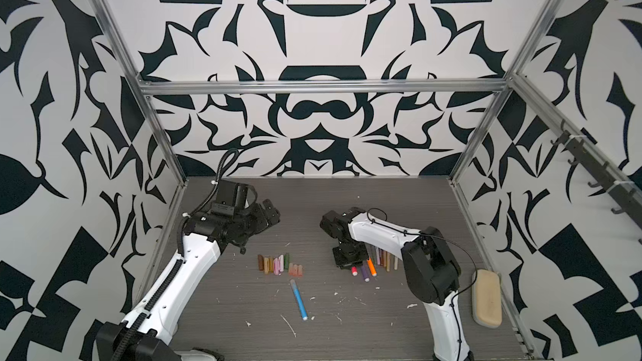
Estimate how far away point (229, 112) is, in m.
1.042
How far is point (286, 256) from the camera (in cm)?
99.2
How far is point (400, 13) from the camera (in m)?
0.804
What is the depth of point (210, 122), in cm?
107.2
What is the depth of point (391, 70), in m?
0.930
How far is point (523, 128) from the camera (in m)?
0.890
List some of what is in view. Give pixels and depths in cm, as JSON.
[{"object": "blue highlighter pen", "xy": [294, 287], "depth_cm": 90.6}]
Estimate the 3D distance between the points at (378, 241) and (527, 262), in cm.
56.7
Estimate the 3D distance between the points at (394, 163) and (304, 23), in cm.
64.9
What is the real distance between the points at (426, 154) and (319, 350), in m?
0.861
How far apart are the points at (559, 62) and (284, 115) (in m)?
0.811
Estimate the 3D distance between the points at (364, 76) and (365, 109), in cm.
12.5
